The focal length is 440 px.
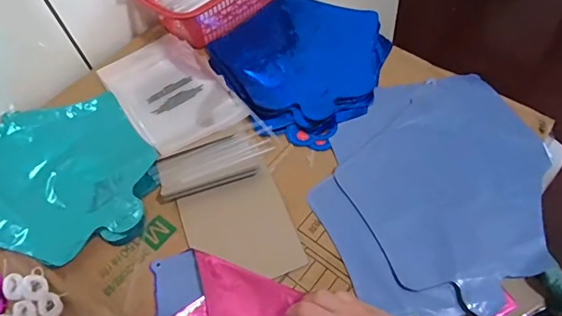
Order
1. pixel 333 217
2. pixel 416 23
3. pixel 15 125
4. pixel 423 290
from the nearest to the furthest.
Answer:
pixel 423 290
pixel 333 217
pixel 15 125
pixel 416 23

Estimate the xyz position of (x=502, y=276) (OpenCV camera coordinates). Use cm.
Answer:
(23.1, 12.4, 44.0)

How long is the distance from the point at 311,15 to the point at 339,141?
23.4cm

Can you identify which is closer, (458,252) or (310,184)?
(458,252)

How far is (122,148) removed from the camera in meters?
0.562

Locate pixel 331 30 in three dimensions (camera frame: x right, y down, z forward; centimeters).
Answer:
(7.4, -18.6, 64.2)

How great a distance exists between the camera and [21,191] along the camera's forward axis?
54.2 cm

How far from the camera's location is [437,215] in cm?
49.2

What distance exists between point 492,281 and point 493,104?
238mm

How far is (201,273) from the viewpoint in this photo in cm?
45.5

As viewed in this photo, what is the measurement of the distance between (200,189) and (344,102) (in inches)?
8.50

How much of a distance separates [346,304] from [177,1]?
0.507 m

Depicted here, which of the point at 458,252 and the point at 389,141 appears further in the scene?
the point at 389,141

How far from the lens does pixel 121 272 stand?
47.9 cm

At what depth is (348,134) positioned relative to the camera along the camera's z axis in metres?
0.545

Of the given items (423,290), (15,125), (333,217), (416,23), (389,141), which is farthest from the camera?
(416,23)

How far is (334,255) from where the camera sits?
0.468 m

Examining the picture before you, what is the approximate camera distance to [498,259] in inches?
17.91

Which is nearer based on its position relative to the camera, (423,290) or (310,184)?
(423,290)

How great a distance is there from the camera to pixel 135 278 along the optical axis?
0.473m

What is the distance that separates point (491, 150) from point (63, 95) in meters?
0.583

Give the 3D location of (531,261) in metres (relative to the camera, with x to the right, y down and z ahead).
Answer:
(0.268, 0.111, 0.450)

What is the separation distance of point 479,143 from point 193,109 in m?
0.365
